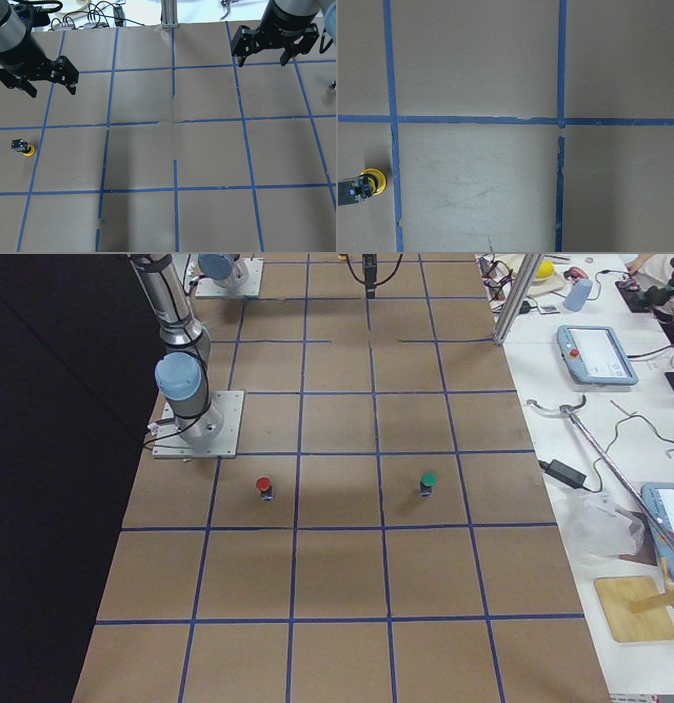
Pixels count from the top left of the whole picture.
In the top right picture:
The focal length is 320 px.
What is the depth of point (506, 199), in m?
0.477
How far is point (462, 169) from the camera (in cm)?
46.9
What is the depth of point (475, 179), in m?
0.471
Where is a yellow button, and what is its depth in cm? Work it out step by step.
Location: (356, 191)
Edges: (353, 177), (363, 200)
Size in the image = √((363 − 353)² + (200 − 177)²) = 25 px
True size ≈ 3.2 cm
Depth = focal length × true size / size in the image = 320 × 3.2 / 25 = 41.0 cm
